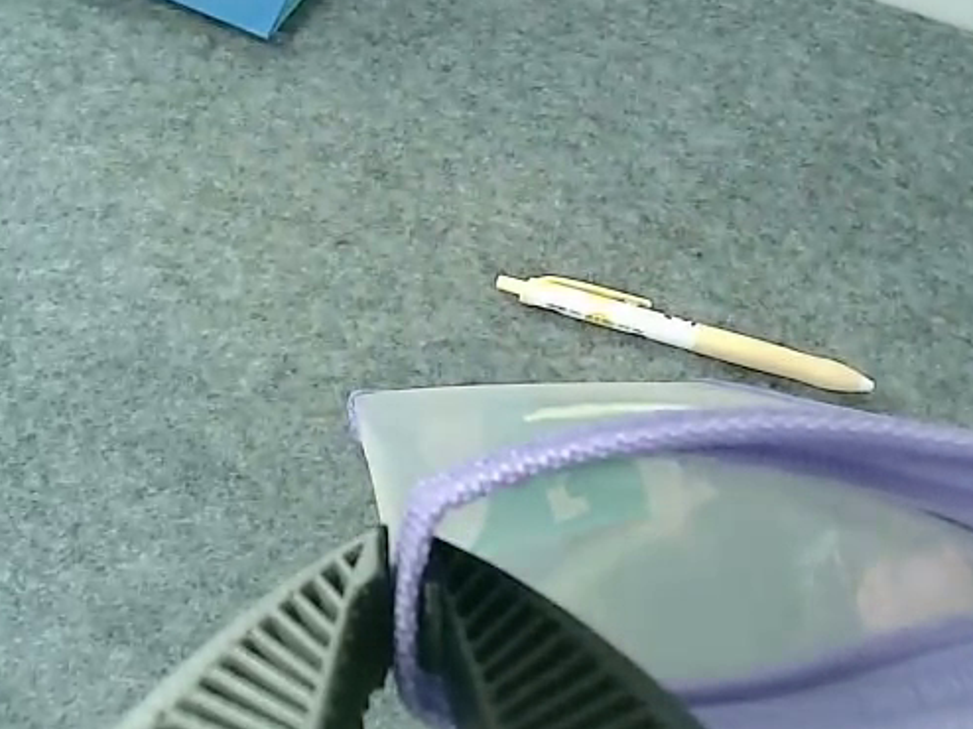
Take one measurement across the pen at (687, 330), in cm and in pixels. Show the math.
Actual size ≈ 14.4 cm
Opposite edges: (499, 277), (872, 383)
Size in the image = √((872 - 499)² + (383 - 277)²) = 388 px
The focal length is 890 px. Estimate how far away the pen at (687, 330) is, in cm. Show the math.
Distance = focal length · actual size / size in the image = 890 · 14.4 / 388 = 33.0 cm
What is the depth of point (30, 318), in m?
0.32
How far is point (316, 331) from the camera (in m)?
0.33
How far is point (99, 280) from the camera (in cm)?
33.0
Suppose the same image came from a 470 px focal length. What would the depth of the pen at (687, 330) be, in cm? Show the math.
Distance = focal length · actual size / size in the image = 470 · 14.4 / 388 = 17.4 cm
